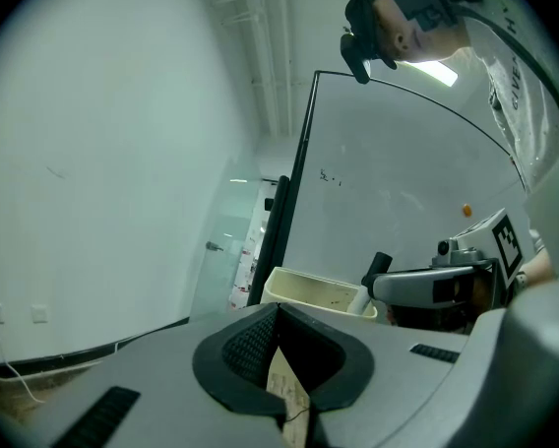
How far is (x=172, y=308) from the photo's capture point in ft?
3.673

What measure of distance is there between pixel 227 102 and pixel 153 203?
1.539 metres

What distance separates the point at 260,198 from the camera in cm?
263.0

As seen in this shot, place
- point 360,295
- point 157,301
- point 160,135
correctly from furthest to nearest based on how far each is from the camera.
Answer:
point 157,301 → point 160,135 → point 360,295

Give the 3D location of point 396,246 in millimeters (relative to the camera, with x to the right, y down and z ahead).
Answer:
(212, 39, 229)

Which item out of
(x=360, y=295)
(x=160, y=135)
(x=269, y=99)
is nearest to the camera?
(x=360, y=295)

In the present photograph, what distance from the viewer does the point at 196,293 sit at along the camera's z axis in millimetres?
1433

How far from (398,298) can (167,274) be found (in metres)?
1.521

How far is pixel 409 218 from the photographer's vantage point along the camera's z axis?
241 millimetres

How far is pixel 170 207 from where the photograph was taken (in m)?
1.090

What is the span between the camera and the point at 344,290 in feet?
0.547

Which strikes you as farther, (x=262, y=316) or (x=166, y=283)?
(x=166, y=283)

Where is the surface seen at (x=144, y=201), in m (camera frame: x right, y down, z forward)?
(-0.980, -0.177, 0.851)

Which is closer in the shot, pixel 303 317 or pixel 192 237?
pixel 303 317

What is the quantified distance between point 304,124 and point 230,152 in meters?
1.791

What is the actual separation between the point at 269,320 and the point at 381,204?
28.5cm

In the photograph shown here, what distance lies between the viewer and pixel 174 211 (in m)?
1.136

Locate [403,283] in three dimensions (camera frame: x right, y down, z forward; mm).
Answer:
(105, 49, 99)

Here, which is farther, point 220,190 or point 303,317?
point 220,190

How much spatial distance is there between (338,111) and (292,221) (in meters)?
0.350

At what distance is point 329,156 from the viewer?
30.0 centimetres

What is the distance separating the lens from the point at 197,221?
1.416 m

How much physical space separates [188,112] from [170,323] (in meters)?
2.005
